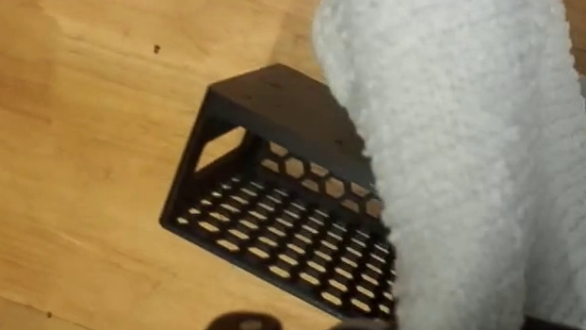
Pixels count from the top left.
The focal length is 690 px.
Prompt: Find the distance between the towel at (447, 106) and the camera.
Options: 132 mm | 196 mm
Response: 132 mm

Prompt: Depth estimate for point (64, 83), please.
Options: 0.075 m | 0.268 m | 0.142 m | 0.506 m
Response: 0.506 m

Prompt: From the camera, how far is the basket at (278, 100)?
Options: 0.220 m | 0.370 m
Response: 0.370 m

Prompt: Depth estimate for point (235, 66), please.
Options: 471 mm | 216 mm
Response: 471 mm

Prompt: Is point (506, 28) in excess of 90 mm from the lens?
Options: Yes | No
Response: Yes

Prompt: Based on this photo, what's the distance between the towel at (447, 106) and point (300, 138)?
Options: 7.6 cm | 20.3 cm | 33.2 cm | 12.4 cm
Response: 20.3 cm

